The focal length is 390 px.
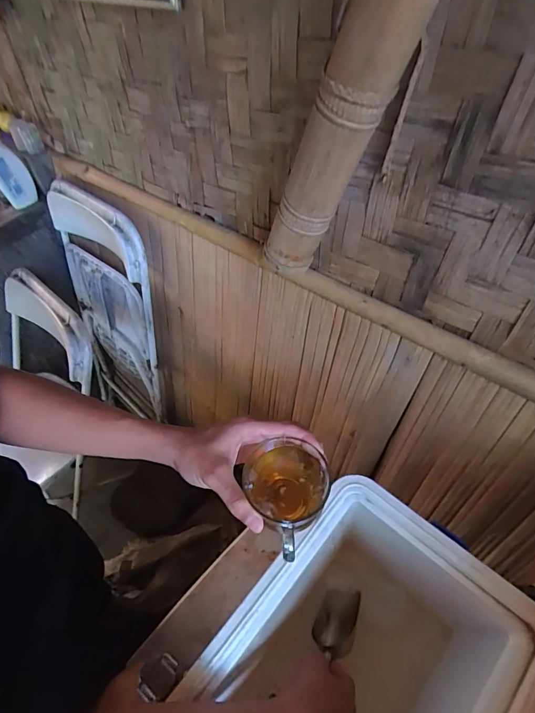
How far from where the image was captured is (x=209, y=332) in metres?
0.971

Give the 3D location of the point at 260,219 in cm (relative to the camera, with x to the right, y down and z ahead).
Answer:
(-1.3, -24.5, 69.0)

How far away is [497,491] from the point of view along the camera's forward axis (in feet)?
2.023

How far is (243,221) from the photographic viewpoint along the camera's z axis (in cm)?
72.4

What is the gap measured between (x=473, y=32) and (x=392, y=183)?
0.524 ft

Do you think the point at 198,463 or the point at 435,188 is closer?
the point at 198,463

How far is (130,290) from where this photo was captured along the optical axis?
40.06 inches

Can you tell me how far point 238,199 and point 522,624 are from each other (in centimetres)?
69.6

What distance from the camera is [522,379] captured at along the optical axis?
499 millimetres

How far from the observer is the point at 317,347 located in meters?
0.735

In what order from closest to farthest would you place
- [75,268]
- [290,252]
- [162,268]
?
[290,252]
[162,268]
[75,268]

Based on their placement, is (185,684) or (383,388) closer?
(185,684)

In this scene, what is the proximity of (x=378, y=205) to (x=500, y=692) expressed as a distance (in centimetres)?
54.7

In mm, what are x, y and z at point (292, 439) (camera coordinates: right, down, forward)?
(25, 81, 386)

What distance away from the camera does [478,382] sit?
21.84 inches

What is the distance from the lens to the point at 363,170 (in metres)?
0.511

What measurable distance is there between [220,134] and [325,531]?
61.6 centimetres

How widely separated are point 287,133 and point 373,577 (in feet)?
2.269

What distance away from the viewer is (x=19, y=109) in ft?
3.592

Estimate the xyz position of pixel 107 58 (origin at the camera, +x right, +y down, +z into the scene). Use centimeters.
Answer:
(-30.4, -57.0, 71.7)

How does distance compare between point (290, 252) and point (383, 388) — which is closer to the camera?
point (290, 252)

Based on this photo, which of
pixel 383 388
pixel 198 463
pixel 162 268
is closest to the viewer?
pixel 198 463

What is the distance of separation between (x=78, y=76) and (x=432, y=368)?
3.115 ft
